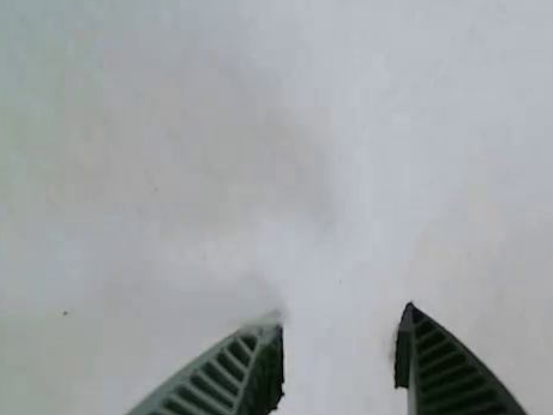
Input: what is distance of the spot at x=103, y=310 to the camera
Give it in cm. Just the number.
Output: 15.1
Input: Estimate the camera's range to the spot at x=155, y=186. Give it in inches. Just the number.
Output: 6.0
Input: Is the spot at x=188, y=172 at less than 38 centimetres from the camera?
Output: Yes.
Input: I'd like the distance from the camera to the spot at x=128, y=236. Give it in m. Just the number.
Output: 0.151
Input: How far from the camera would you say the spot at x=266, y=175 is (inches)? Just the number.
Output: 6.0
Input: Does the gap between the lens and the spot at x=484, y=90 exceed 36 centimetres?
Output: No.
